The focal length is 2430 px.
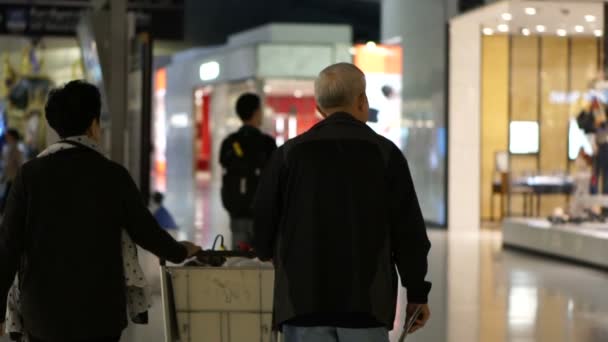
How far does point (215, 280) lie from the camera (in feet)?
24.5

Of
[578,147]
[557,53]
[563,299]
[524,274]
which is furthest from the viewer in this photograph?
[557,53]

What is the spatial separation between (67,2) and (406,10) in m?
5.45

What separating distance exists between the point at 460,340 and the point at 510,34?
25232 mm

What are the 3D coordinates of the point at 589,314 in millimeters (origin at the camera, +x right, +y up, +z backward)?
(2061, -1036, -17547)

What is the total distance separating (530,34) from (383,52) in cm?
267

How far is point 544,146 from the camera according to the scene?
113ft

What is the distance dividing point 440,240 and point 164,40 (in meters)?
4.49

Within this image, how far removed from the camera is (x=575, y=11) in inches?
1249

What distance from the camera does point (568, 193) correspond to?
31.2 meters

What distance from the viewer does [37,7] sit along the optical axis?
116 ft

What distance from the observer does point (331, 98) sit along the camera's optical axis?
649 cm

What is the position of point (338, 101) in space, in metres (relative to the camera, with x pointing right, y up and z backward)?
(0.09, 0.19, -6.48)

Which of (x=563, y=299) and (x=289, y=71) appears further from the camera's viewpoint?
(x=289, y=71)

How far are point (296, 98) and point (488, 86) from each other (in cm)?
1911

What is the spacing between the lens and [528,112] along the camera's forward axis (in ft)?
123

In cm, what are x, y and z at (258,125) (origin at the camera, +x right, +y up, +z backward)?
(-27, 27, -1443)

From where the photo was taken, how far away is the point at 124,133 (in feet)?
70.4

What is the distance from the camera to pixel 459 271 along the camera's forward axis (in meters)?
23.7

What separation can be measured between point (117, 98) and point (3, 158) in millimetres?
9131

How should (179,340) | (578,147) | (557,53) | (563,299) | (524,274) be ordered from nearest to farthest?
(179,340) → (563,299) → (524,274) → (578,147) → (557,53)

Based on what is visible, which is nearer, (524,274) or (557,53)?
(524,274)

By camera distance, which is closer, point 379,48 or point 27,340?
point 27,340
